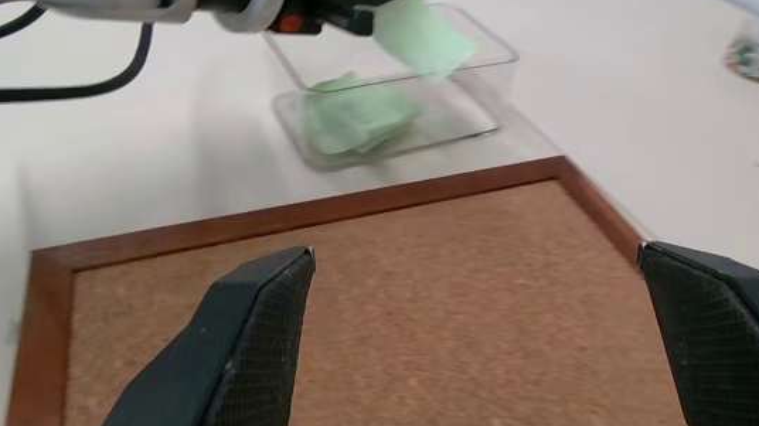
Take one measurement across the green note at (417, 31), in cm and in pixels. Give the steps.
Actual span ≈ 5.3 cm
Endpoints: (393, 0), (450, 73)
Apparent span = √((450 − 393)² + (73 − 0)²) = 93 px
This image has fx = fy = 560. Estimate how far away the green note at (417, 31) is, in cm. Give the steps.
Distance from the camera = focal length × actual span / apparent span = 560 × 5.3 / 93 = 31.9 cm
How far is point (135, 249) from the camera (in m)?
0.269
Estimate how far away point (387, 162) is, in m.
0.355
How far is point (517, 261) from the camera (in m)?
0.281
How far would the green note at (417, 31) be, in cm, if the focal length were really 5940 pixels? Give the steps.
Distance from the camera = focal length × actual span / apparent span = 5940 × 5.3 / 93 = 338.5 cm
